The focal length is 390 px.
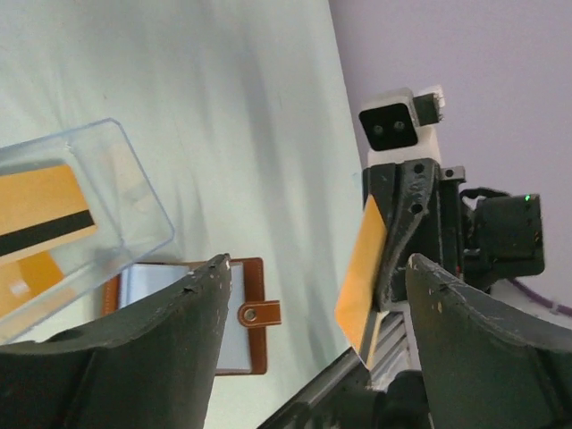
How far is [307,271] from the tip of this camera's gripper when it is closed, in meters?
0.400

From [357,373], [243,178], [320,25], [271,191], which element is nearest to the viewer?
[243,178]

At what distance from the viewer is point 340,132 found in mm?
710

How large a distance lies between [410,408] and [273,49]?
1.702ft

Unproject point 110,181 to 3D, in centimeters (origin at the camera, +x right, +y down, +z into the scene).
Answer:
(-14.4, -2.7, 33.2)

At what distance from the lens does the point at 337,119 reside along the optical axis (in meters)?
0.710

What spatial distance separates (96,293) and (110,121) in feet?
0.474

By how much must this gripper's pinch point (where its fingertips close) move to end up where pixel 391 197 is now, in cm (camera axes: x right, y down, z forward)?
(6.2, -3.2, 11.8)

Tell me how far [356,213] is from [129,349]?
0.659 metres

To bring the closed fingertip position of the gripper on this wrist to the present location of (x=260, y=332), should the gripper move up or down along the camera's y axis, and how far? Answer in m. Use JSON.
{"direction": "down", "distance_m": 0.083}

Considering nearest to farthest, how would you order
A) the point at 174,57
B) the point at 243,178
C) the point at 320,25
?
the point at 174,57 → the point at 243,178 → the point at 320,25

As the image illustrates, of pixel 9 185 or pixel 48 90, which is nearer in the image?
pixel 9 185

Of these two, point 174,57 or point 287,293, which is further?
point 287,293

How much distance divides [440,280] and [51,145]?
29.8cm

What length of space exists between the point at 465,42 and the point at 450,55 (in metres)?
0.033

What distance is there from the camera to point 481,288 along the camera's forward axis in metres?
0.329

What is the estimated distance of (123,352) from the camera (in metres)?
0.071

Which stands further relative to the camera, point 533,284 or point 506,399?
point 533,284

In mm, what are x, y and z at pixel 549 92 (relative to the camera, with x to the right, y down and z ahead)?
(444, -206, 604)

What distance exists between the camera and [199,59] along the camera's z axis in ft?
1.447

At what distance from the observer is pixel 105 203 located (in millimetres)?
326

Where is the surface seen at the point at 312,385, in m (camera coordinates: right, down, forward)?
(0.036, 0.227, 0.508)

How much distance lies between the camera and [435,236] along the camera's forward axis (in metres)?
0.253

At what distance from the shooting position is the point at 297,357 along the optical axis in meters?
0.492

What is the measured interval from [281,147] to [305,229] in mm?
121

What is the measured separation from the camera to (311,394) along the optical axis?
19.52 inches

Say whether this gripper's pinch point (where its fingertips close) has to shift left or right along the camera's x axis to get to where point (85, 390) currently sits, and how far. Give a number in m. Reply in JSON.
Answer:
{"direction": "left", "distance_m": 0.043}
